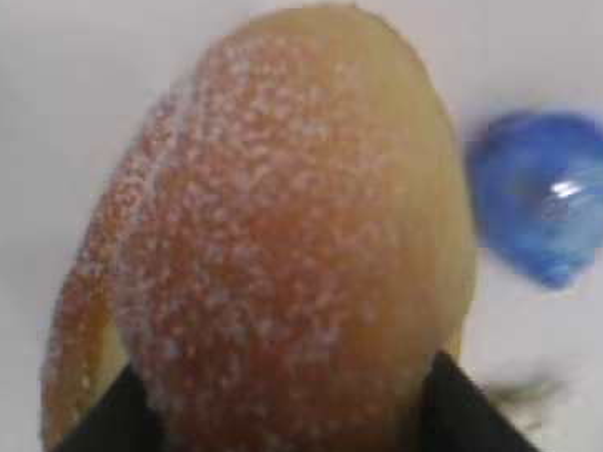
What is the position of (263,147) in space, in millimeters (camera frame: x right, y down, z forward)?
(-5, -10, 101)

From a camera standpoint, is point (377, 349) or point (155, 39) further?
point (155, 39)

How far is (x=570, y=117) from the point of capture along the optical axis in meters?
0.164

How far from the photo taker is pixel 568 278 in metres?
0.174

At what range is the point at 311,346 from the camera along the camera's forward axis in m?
0.094

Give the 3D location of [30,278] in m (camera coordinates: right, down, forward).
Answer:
(-0.049, 0.009, 0.147)

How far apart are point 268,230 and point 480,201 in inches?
3.11

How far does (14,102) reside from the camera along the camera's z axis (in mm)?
139

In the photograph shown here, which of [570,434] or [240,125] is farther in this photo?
[570,434]

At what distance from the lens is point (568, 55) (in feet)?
0.530

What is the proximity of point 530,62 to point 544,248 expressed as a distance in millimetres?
38

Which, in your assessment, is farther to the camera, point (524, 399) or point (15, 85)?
point (524, 399)

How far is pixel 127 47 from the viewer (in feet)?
0.462

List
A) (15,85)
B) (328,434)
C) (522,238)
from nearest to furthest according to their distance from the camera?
(328,434), (15,85), (522,238)

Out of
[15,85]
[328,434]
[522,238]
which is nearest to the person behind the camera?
[328,434]

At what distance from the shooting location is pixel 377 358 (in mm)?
97

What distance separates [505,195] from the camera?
16.5cm

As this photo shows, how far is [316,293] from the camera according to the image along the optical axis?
95mm

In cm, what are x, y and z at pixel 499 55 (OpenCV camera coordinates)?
(3.8, -3.3, 15.8)

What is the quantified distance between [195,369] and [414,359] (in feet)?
0.087

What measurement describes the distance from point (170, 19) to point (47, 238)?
4.5 centimetres

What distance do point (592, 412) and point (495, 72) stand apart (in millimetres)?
80
